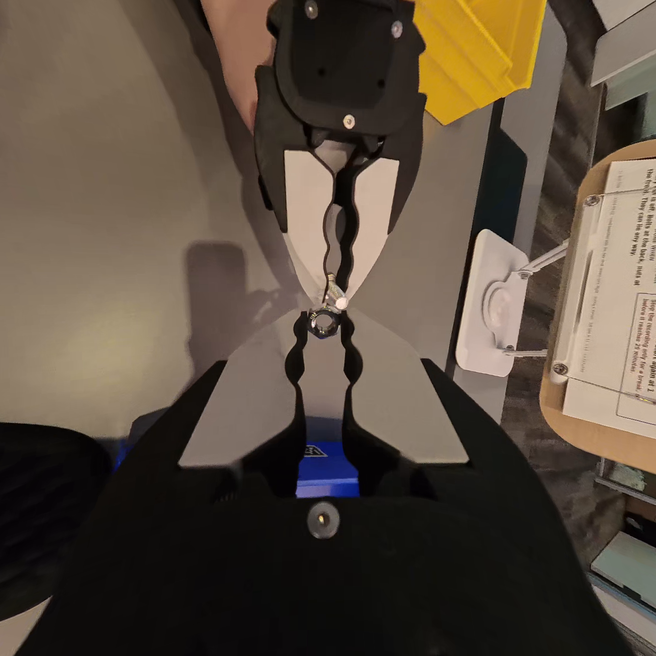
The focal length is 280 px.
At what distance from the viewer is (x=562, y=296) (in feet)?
1.050

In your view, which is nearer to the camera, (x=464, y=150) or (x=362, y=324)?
(x=362, y=324)

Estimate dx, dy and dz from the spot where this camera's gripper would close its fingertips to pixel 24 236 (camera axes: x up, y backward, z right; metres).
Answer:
(0.057, -0.043, -0.206)

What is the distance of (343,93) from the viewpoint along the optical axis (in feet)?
0.436

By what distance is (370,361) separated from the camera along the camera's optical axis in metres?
0.095

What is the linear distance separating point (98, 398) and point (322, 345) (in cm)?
19.8

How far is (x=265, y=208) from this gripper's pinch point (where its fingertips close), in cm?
17.5

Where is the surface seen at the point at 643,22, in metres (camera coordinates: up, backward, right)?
(2.249, -2.027, 2.322)

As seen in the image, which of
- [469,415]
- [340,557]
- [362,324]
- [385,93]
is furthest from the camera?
[385,93]

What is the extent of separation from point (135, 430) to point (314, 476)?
152 millimetres

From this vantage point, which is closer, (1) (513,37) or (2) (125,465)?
(2) (125,465)

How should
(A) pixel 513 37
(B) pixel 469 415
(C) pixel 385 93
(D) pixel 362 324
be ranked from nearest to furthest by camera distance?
(B) pixel 469 415 → (D) pixel 362 324 → (C) pixel 385 93 → (A) pixel 513 37

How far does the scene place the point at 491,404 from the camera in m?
0.482

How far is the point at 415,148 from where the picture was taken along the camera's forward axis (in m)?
0.155

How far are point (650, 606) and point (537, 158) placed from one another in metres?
4.313

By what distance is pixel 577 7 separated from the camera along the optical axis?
206.5 cm

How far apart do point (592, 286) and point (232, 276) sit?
37.8 cm

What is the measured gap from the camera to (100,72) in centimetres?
20.2

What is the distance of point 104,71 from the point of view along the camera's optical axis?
20.3cm

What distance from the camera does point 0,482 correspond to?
176 mm

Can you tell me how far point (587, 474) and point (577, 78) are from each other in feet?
11.323

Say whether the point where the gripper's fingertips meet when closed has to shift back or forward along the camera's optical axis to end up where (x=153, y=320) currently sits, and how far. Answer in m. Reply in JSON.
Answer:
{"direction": "forward", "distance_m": 0.083}

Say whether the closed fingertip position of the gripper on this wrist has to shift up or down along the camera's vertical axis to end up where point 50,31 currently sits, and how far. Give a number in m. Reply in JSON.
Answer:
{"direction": "up", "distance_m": 0.196}

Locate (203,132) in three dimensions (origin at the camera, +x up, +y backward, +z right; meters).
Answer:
(0.169, -0.237, -0.107)

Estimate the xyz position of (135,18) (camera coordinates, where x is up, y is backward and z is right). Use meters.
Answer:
(0.236, -0.210, -0.147)

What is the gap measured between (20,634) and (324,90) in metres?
0.408

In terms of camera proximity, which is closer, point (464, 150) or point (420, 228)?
point (420, 228)
